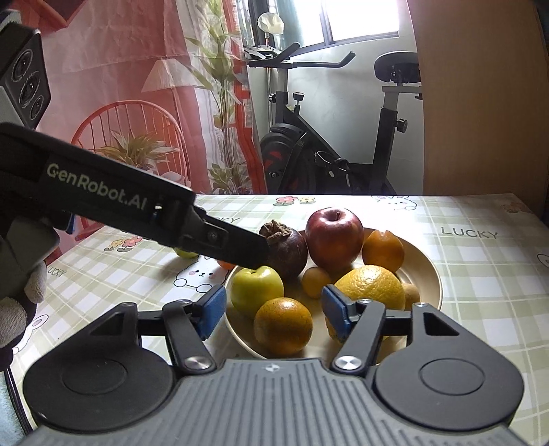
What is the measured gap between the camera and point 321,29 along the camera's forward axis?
3.885 feet

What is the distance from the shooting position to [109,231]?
0.486 m

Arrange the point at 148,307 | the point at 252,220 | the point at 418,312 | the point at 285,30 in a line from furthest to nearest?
the point at 285,30
the point at 252,220
the point at 148,307
the point at 418,312

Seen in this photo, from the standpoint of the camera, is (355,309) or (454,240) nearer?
(355,309)

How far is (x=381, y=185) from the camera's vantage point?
94.7 cm

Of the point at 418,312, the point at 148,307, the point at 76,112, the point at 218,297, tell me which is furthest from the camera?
the point at 76,112

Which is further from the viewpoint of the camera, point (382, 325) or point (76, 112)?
point (76, 112)

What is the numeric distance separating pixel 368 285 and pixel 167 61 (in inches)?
36.78

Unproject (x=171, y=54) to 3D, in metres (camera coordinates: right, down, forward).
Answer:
(-0.352, -0.617, 0.716)

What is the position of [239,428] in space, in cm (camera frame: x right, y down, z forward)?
(-0.6, 3.8, 3.7)

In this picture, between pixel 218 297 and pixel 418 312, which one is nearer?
pixel 418 312

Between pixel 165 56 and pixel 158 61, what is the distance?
0.035 metres

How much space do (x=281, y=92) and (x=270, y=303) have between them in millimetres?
1201

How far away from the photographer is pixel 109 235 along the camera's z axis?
461 millimetres

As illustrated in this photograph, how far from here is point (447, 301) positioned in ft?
0.615

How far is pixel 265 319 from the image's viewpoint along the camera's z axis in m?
0.159

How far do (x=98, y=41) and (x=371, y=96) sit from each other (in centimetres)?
118.0

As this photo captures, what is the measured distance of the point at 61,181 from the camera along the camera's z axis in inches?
2.60

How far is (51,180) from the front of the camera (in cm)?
6.4

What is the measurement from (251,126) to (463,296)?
1199 mm

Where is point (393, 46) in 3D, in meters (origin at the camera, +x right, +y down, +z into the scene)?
(0.555, -0.813, 0.844)

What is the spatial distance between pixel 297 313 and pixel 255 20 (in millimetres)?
1954

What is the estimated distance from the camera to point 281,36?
4.595ft
